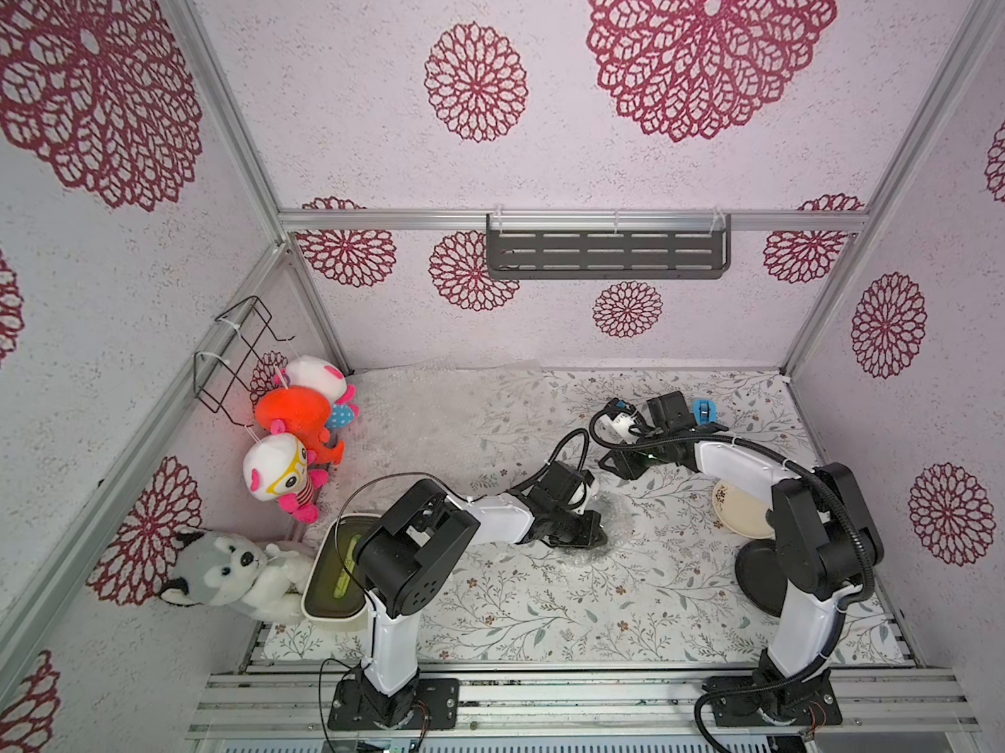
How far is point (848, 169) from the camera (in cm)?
89.7
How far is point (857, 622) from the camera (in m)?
0.844
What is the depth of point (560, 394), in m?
1.200
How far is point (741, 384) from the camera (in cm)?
122.2
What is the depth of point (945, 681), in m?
0.794
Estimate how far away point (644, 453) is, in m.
0.848
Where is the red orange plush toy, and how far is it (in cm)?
(299, 411), 89.8 cm
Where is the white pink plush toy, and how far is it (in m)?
(319, 374), 0.961 m
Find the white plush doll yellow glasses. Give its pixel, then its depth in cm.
(275, 467), 81.4 cm
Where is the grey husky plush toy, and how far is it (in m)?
(267, 583), 0.772 m
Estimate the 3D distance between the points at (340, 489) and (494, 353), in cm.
50.6
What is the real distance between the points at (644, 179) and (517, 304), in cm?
39.2
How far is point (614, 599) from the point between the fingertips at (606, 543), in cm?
10.5
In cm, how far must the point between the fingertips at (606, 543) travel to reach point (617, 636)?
16.8
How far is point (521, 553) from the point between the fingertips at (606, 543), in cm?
16.9
